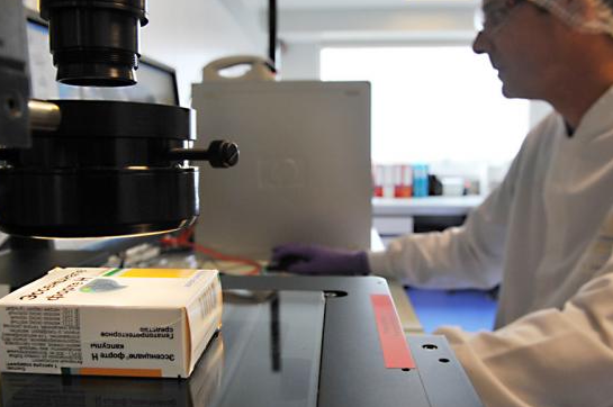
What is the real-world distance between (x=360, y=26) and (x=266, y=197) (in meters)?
3.51

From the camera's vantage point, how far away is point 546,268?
1.09m

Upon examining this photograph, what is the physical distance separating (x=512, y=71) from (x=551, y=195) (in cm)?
28

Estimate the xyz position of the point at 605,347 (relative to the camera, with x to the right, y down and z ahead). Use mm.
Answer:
(363, 176, 660)

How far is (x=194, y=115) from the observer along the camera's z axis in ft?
1.21

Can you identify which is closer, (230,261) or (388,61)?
(230,261)

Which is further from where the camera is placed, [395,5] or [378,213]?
[395,5]

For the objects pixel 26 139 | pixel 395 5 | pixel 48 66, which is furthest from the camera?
pixel 395 5

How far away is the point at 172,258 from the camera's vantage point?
114 centimetres

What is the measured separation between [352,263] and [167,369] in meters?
0.82

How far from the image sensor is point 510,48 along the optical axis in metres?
1.17

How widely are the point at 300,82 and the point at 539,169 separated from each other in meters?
0.59

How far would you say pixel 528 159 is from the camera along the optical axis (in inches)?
52.5

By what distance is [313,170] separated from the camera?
1249 mm

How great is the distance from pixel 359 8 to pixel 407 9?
0.39m

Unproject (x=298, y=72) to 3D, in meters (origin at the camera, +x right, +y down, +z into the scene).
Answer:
(-0.07, -1.19, 4.97)

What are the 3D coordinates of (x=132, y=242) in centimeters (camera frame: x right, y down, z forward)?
(-34, 8, 106)

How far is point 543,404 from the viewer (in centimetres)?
66

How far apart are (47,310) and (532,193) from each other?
1121 millimetres

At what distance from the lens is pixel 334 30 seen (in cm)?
446

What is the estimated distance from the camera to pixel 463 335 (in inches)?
29.7

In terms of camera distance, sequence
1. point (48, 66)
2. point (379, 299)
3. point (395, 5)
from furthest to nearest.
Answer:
point (395, 5) → point (379, 299) → point (48, 66)

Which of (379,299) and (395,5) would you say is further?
(395,5)
